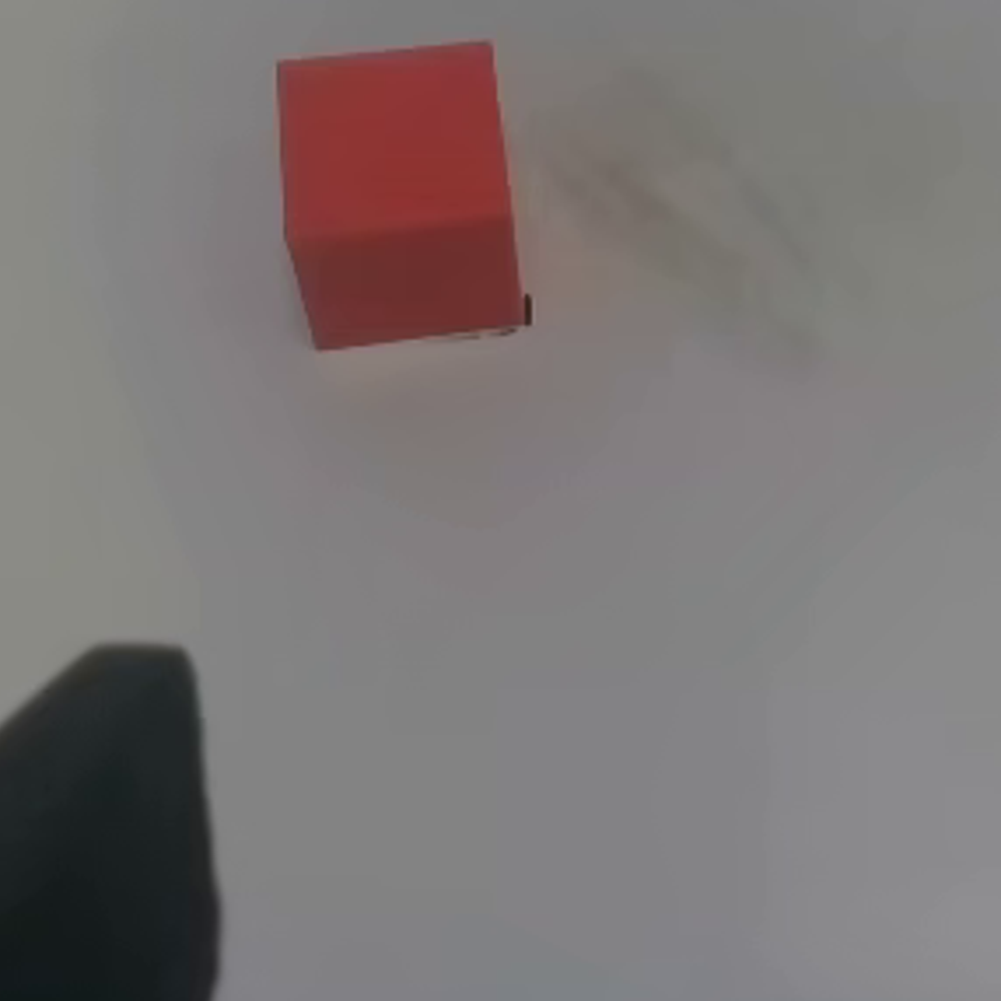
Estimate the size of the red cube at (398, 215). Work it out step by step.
True span ≈ 5.4 cm
Edge pixels: (381, 54), (411, 336)
Apparent span = sqrt((411 - 381)^2 + (336 - 54)^2) = 284 px
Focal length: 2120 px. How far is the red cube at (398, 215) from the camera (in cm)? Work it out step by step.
Distance = focal length * true span / apparent span = 2120 * 5.4 / 284 = 40.3 cm
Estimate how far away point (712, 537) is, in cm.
38.7
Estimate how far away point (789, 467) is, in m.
0.40
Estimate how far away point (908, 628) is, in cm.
37.8
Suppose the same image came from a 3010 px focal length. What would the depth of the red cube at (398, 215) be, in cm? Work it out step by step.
Distance = focal length * true span / apparent span = 3010 * 5.4 / 284 = 57.2 cm
